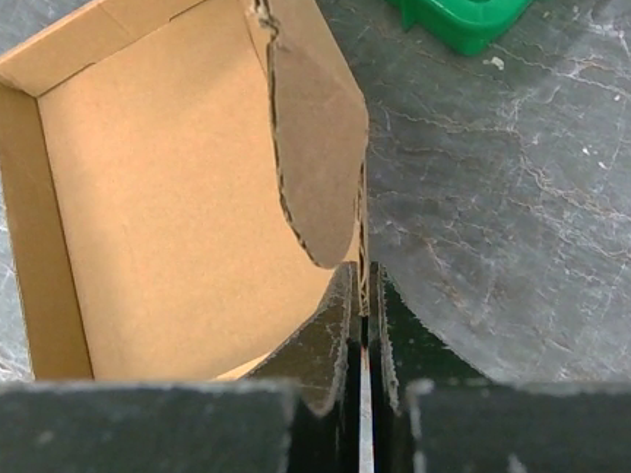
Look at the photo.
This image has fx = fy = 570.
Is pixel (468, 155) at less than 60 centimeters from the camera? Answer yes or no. yes
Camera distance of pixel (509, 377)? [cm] 26.5
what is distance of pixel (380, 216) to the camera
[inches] 11.3
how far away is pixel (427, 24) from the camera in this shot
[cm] 28.4
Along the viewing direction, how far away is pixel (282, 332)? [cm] 25.8
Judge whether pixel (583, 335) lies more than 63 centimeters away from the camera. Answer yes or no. no
